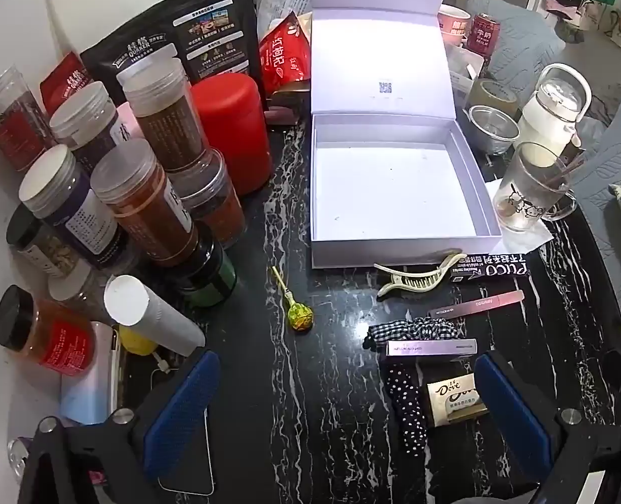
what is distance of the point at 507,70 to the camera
Around 57.6 centimetres.
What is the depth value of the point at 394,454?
Around 25.4 centimetres.
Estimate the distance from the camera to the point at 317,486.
Around 24.3 centimetres.
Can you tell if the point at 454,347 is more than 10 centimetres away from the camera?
Yes.
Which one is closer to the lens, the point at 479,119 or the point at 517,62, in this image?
The point at 479,119.
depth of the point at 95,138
Around 19.7 centimetres.
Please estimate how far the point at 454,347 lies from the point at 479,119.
Around 41.0 centimetres.
